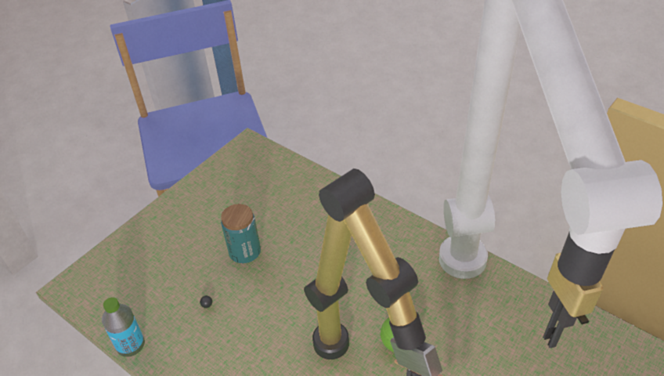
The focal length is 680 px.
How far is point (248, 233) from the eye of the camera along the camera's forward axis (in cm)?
155.2

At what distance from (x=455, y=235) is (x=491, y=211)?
0.298 feet

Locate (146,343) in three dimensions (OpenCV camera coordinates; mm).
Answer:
(-402, 338, 1479)

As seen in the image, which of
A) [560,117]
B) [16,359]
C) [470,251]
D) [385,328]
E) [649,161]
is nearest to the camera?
[560,117]

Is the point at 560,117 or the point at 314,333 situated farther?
the point at 314,333

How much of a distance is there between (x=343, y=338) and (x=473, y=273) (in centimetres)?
34.2

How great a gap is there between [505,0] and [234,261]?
89.1cm

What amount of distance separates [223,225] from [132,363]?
352mm

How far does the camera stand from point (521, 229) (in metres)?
2.688

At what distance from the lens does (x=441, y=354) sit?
4.669 feet

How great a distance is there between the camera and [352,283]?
1.562 m

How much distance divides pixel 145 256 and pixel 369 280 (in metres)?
0.752

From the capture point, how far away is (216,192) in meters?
1.795

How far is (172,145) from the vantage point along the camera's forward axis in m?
2.453

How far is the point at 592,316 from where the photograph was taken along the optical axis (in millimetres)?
1469

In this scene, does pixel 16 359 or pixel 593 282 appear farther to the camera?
pixel 16 359

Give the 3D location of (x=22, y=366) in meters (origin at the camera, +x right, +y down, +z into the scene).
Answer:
(-1.078, 0.620, 2.372)

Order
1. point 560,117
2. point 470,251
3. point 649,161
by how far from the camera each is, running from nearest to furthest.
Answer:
point 560,117 < point 470,251 < point 649,161

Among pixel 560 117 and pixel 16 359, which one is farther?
pixel 16 359

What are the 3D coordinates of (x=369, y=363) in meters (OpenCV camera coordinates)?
(0.077, 0.366, 1.416)

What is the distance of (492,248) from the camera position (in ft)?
8.625

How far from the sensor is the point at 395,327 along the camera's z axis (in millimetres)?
1127

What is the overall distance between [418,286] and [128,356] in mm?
652
